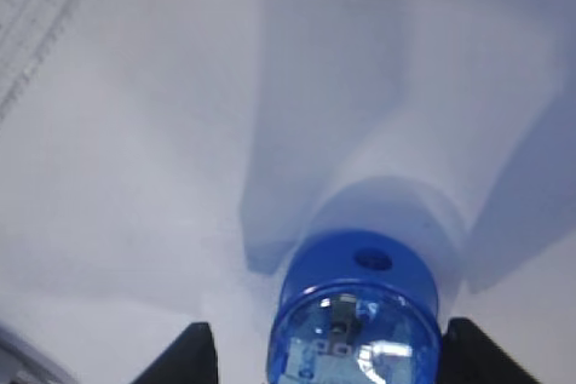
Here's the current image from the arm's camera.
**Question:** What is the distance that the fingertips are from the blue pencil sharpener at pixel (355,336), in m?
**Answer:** The fingertips are 0.007 metres from the blue pencil sharpener at pixel (355,336).

